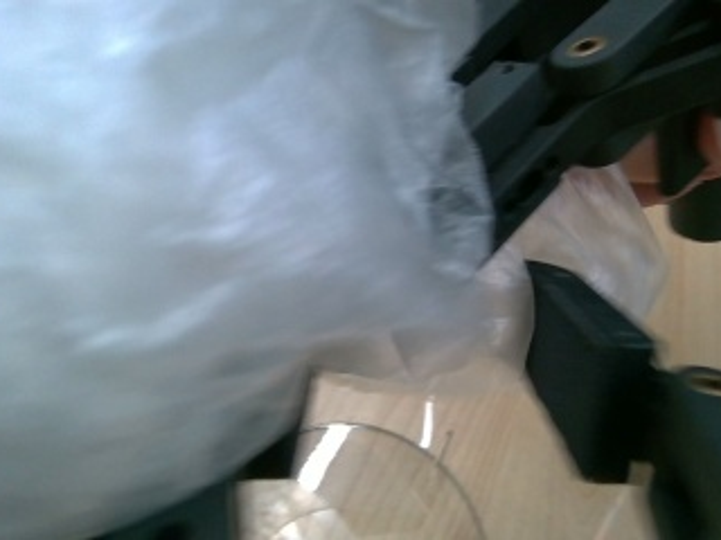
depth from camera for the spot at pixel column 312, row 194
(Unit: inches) 2.7 inches.
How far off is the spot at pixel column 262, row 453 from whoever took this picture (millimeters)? 62 millimeters.
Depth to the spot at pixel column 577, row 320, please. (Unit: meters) 0.073 meters.
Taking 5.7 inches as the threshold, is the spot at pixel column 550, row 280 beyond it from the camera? Nope.
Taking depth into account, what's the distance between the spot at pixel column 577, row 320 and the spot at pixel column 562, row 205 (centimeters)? 2.9 centimeters.
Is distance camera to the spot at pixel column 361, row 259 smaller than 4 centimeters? Nope.
